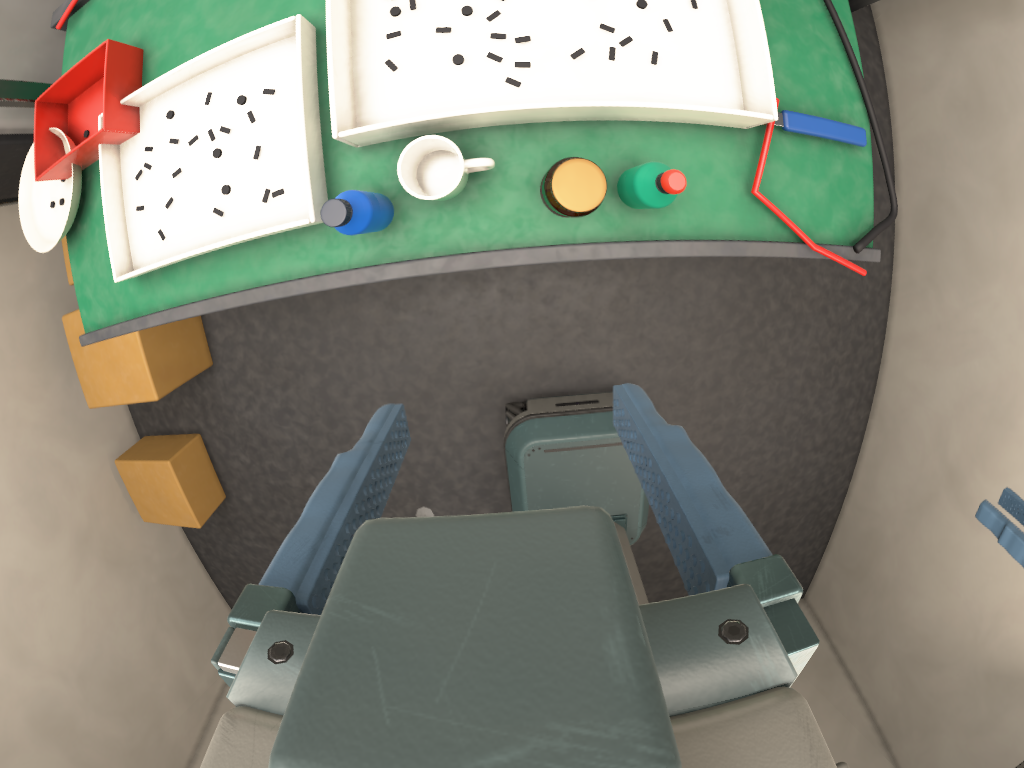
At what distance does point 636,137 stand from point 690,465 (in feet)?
1.873

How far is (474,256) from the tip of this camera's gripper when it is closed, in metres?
0.448

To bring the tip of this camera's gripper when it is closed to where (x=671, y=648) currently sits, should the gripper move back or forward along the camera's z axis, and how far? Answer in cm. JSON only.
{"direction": "back", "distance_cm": 11.9}

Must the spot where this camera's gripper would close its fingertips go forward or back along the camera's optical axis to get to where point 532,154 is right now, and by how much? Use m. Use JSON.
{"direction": "forward", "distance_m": 0.368}

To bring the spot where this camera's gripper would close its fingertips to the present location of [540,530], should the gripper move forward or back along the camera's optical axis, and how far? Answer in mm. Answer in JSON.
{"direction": "back", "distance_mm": 123}

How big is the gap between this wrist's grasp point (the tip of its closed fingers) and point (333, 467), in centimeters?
7.1

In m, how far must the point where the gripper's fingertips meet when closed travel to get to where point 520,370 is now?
1.286

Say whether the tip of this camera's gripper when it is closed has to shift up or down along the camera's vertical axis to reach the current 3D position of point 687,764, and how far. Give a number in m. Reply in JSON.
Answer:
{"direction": "down", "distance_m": 0.031}

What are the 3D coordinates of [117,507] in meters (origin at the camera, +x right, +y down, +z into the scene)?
(-1.798, 0.563, 1.343)

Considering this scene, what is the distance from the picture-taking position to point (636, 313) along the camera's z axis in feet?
4.528

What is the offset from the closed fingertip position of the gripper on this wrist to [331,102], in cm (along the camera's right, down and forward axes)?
(-22.1, -35.8, 25.6)

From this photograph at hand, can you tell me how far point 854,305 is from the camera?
1353 millimetres

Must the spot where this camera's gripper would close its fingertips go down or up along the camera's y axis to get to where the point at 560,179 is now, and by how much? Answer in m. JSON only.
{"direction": "up", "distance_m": 0.242}

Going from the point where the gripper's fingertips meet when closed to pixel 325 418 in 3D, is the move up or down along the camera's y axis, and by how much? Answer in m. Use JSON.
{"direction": "down", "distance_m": 0.117}

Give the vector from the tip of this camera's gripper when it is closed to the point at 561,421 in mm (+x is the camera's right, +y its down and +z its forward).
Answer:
(149, 101, 1124)

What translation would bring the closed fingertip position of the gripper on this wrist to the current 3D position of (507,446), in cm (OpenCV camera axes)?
(-1.3, 18.1, 116.3)

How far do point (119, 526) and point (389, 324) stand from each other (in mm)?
1625

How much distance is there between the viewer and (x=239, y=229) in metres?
0.554

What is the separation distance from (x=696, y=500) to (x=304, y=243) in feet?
2.112

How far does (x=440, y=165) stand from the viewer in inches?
21.09
